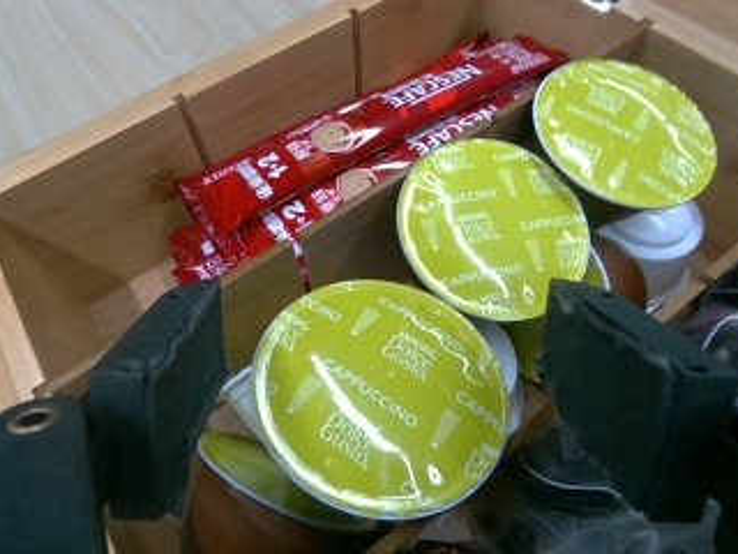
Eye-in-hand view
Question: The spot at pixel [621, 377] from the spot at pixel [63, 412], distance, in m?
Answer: Best guess: 0.07 m.

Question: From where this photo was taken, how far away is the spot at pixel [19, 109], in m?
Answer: It's 0.27 m away.

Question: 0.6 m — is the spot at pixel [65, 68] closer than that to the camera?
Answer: yep

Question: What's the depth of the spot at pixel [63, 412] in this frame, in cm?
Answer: It's 6 cm away.

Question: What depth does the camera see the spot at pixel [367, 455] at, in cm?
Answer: The spot at pixel [367, 455] sits about 8 cm away.

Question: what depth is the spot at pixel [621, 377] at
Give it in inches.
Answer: About 3 in.

